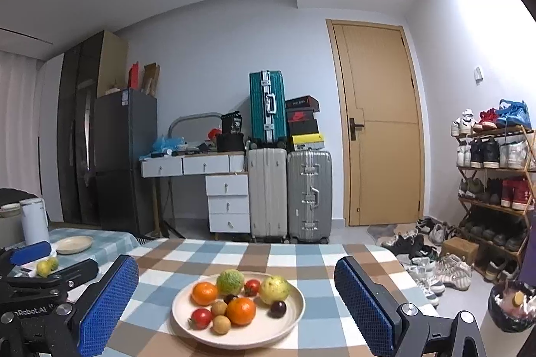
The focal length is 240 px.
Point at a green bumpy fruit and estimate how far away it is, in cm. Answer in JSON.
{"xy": [230, 280], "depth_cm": 38.0}
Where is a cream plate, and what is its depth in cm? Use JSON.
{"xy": [265, 329], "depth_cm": 29.4}
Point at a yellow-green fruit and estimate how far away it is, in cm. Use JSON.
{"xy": [43, 270], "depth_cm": 55.6}
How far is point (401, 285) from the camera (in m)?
0.349
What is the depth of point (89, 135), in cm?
222.8
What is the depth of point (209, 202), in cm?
198.4
